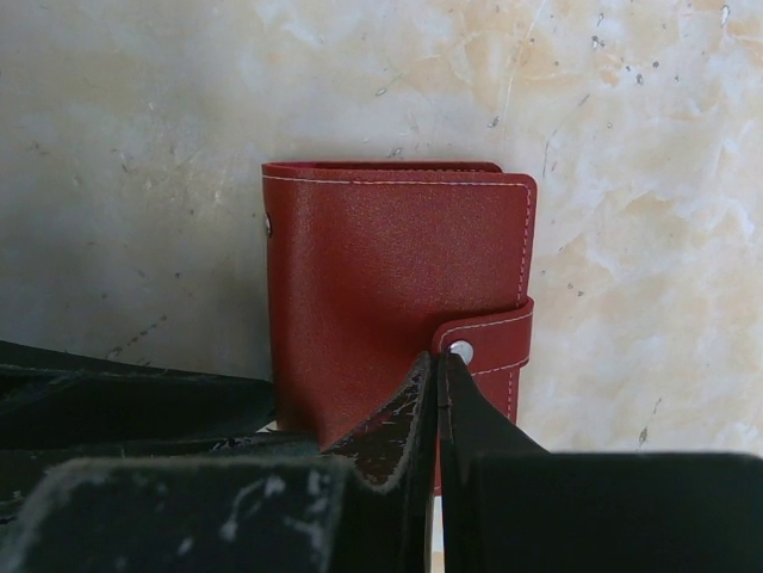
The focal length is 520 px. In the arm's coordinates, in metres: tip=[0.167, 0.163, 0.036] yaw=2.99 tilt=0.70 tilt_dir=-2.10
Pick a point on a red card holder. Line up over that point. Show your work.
Red card holder: pixel (399, 238)
Going straight down, the gripper lands at: (419, 334)
Error right in the picture ≈ -0.010 m
Error up in the picture ≈ 0.035 m
Picture right, in the arm's axes = (cos(yaw), sin(yaw)) = (cos(2.99), sin(2.99)) = (-0.989, 0.151)
Picture up, in the arm's axes = (-sin(yaw), cos(yaw)) = (-0.151, -0.989)
Move = error right × picture right + error up × picture up = -0.010 × (-0.989, 0.151) + 0.035 × (-0.151, -0.989) = (0.005, -0.036) m
Target = tip + move = (0.167, 0.163) + (0.005, -0.036) = (0.172, 0.127) m
Length of the move = √(0.005² + (-0.036)²) = 0.036 m
Lined up already (within 0.02 m)? 0.036 ≥ 0.02, so no
